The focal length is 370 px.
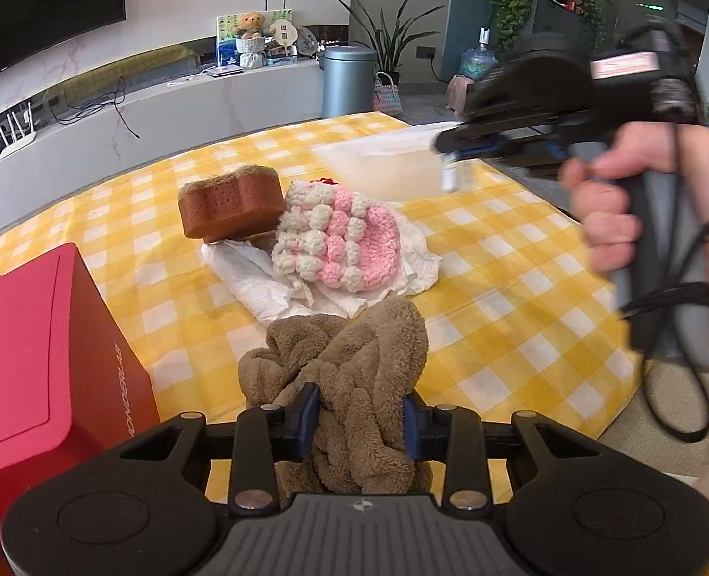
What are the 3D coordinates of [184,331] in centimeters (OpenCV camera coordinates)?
(-12.1, 3.0, 24.1)

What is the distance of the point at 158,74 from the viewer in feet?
4.406

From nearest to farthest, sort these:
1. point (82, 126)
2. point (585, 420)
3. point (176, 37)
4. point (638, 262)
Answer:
point (638, 262)
point (585, 420)
point (82, 126)
point (176, 37)

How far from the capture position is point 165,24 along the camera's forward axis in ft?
3.903

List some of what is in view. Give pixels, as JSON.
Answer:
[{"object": "brown towel", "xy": [345, 366]}, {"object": "red box", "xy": [37, 352]}]

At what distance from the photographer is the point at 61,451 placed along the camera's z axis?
8.0 centimetres

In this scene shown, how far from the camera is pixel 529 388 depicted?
0.223 metres

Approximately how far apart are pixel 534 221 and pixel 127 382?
0.401m

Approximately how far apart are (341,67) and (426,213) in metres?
1.405

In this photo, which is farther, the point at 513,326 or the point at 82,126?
the point at 82,126

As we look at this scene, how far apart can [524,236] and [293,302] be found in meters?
0.246

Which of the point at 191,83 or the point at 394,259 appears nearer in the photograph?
the point at 394,259

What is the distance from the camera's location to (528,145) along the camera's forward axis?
0.616 feet

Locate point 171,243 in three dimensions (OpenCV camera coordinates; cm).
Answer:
(-17.1, -4.3, 31.1)

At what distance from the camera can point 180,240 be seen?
31.4 cm

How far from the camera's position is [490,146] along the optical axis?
204 millimetres

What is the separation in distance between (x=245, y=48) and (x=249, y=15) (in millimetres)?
187

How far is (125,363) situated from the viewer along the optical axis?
0.170m
